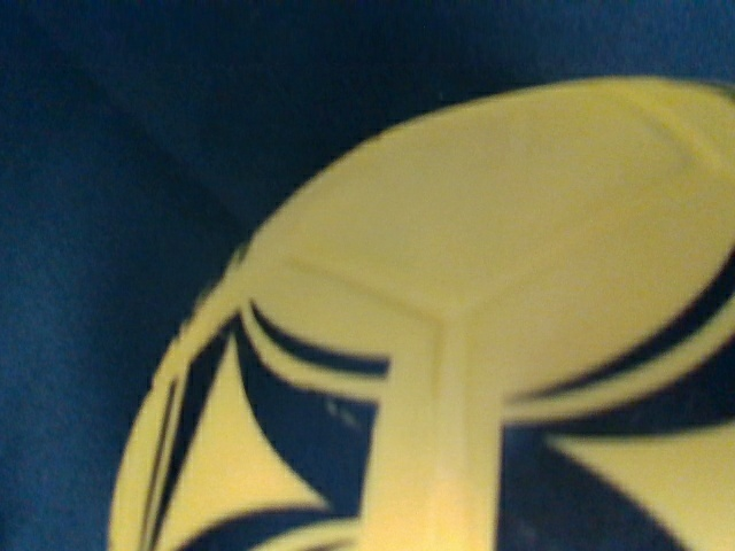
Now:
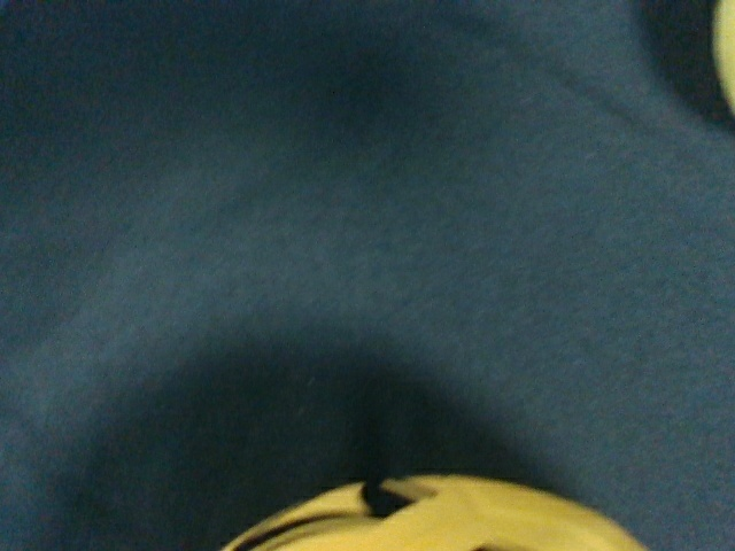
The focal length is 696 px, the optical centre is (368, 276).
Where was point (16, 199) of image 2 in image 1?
out of view
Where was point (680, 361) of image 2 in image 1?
out of view
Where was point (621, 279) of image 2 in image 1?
out of view
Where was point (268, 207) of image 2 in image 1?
out of view
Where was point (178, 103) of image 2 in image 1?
out of view
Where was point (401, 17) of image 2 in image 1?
out of view
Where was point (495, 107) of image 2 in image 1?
out of view
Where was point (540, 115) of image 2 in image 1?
out of view
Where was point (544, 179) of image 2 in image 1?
out of view
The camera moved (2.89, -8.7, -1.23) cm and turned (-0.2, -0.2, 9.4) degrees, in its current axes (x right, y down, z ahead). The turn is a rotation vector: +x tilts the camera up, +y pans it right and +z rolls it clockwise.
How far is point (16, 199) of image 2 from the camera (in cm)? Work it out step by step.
In image 1: out of view, so can't triangulate
Depth by eye ≈ 21.7 cm
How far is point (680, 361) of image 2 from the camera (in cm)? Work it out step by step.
In image 1: out of view, so can't triangulate
Depth by eye ≈ 21.1 cm
